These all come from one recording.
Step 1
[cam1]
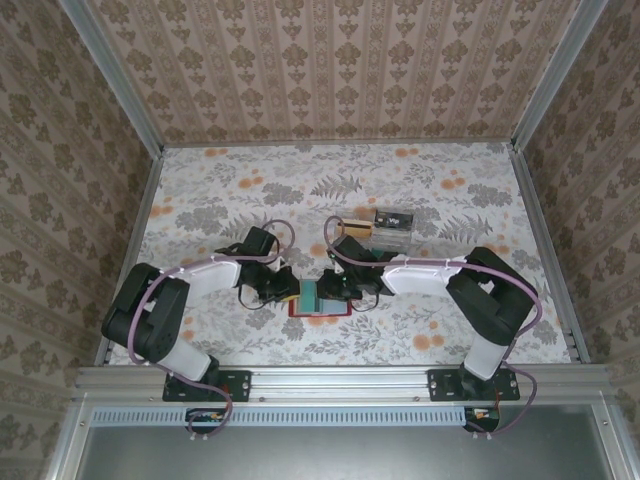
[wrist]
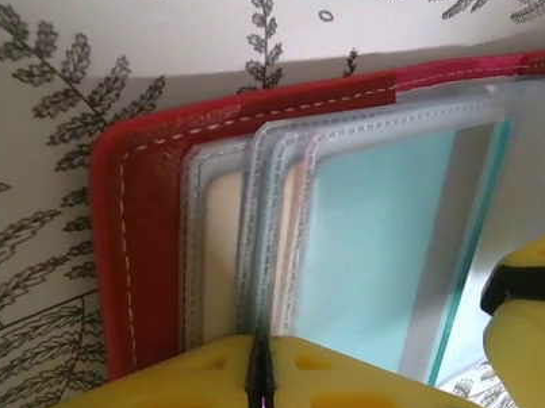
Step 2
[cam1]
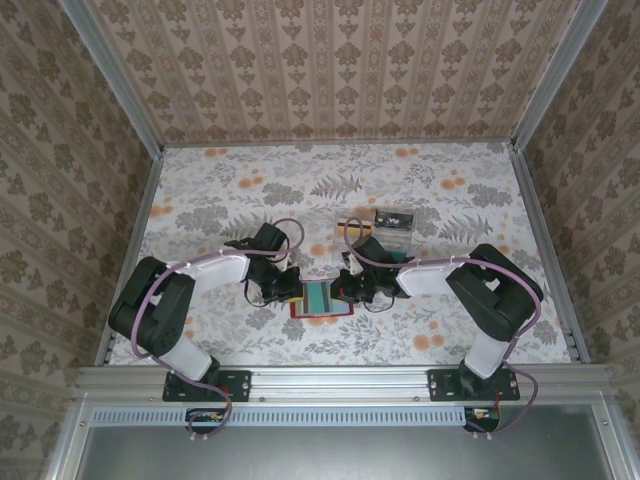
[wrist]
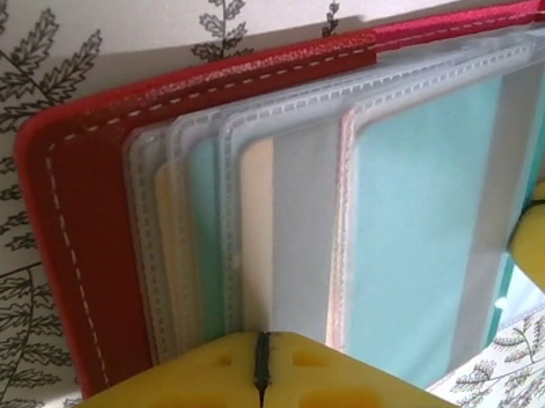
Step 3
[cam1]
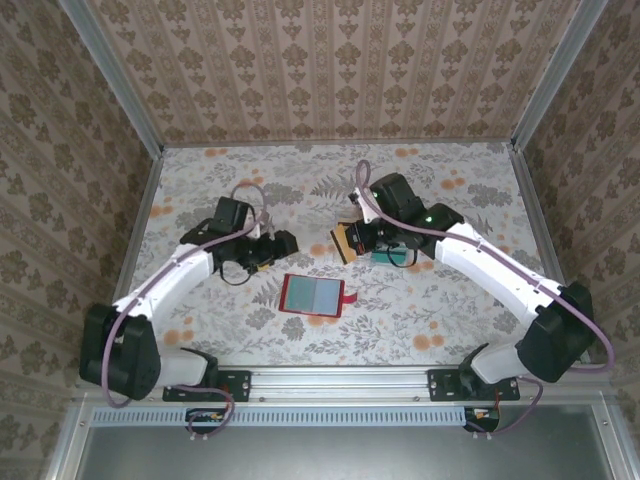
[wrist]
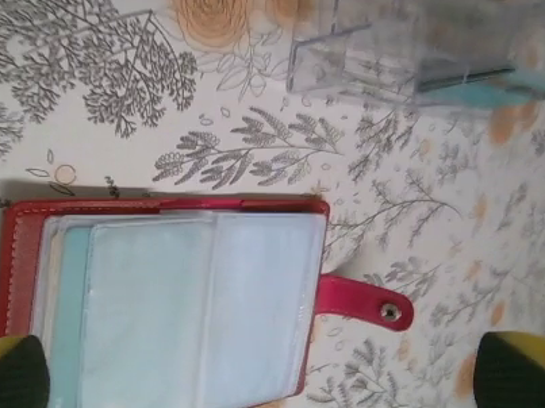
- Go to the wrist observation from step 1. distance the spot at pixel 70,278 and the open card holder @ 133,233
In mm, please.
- 13 mm
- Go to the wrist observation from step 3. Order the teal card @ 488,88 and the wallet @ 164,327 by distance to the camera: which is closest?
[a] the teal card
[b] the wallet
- [b] the wallet
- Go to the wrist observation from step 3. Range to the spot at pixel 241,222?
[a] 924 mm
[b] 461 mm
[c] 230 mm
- [c] 230 mm
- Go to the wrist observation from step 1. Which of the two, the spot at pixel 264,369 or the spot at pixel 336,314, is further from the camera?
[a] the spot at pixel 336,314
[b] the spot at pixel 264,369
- [a] the spot at pixel 336,314
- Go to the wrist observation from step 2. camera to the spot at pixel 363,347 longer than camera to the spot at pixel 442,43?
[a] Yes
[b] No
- [a] Yes
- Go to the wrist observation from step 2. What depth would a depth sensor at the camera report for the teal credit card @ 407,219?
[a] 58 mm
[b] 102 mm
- [b] 102 mm
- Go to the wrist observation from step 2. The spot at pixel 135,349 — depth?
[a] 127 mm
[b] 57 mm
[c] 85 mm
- [c] 85 mm
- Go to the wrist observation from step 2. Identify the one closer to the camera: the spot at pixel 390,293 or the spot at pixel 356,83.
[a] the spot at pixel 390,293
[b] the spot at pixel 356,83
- [b] the spot at pixel 356,83
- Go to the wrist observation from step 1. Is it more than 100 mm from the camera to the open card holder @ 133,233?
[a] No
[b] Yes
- [a] No
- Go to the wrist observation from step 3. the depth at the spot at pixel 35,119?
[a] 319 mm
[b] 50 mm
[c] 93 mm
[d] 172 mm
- [d] 172 mm
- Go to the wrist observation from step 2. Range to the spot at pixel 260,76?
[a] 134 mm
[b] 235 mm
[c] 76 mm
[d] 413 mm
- [c] 76 mm
